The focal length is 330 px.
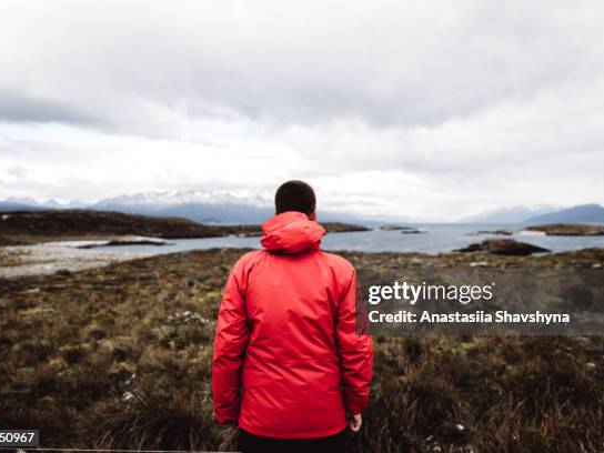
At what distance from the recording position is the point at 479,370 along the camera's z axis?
5.91 metres

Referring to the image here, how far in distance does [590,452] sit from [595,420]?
63 centimetres

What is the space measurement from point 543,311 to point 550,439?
7052 millimetres

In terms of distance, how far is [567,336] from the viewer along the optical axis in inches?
292

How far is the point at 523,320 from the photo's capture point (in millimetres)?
8560

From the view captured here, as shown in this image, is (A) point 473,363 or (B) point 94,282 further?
(B) point 94,282

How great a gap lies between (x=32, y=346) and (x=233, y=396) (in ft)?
23.0

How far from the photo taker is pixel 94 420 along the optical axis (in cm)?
433

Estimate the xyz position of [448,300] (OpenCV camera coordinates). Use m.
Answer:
(4.82, 2.46, 10.95)

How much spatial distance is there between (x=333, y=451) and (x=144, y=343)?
243 inches

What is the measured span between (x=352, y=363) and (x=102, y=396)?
15.3 ft

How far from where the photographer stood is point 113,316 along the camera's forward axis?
31.8 feet

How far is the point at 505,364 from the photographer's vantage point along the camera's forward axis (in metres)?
6.16

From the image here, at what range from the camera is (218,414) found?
2819 millimetres

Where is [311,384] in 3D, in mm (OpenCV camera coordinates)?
(75, 1286, 2655)

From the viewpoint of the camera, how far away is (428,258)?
32.3m

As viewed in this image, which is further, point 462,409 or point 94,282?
point 94,282

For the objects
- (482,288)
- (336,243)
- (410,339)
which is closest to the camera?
(410,339)

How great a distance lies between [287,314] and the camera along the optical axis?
2581mm

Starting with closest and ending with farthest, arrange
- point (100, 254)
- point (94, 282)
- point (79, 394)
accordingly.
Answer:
point (79, 394) → point (94, 282) → point (100, 254)

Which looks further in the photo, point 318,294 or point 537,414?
point 537,414

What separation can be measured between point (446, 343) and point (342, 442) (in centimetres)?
545

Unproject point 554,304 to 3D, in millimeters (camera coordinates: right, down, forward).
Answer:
(7413, 2314, 9805)
